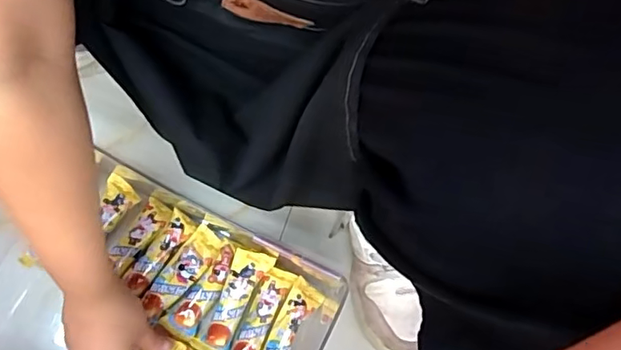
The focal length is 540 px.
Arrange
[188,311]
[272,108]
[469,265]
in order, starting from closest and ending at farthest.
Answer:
[469,265] < [272,108] < [188,311]

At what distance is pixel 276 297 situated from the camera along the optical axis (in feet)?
1.682

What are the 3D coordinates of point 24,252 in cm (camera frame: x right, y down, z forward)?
(-28.9, 7.8, 52.9)

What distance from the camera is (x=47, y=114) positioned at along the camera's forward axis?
0.310m

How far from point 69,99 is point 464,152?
0.231 meters

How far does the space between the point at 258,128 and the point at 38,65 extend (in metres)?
0.150

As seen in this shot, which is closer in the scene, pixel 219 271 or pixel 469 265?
pixel 469 265

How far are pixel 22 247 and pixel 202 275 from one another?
0.194 metres

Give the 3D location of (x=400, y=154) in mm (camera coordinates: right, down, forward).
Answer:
(48, -11, 293)

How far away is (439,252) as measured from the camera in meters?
0.270

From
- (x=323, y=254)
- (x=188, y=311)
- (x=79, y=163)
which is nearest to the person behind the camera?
(x=79, y=163)

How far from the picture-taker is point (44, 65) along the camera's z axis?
0.982 feet

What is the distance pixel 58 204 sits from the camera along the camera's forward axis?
1.115 feet

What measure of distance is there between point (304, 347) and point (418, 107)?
1.043 ft

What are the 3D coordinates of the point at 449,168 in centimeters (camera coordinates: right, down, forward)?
(7.1, -0.3, 28.1)

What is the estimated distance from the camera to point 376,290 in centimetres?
51.4

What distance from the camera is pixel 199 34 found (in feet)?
1.289

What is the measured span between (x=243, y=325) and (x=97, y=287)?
161 mm

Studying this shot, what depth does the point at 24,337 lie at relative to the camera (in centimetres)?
52.8

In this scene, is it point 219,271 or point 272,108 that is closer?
point 272,108

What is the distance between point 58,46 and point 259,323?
306 mm

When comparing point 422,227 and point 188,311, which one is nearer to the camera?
point 422,227

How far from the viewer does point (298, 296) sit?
0.518 m
